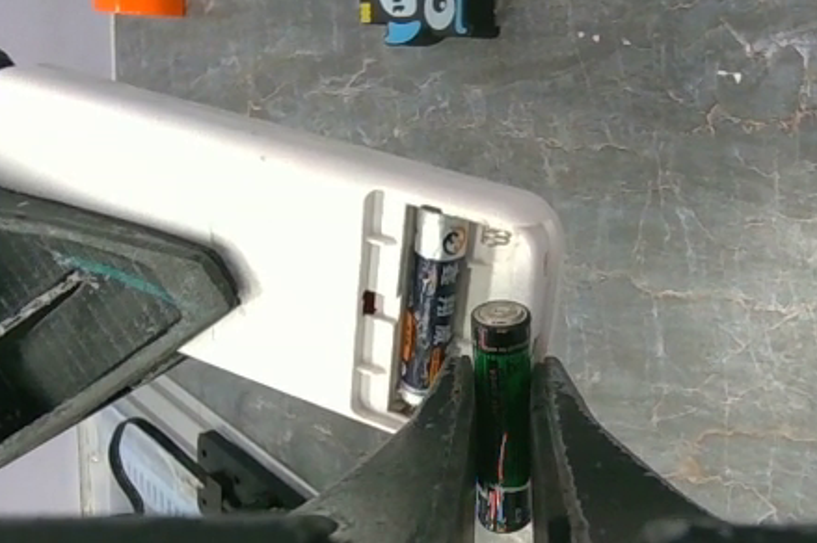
What is the Euclidean distance from the gripper fingertips to the small green-marked battery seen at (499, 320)? Answer in a sentence.
Answer: The gap from the gripper tips to the small green-marked battery is around 0.021m.
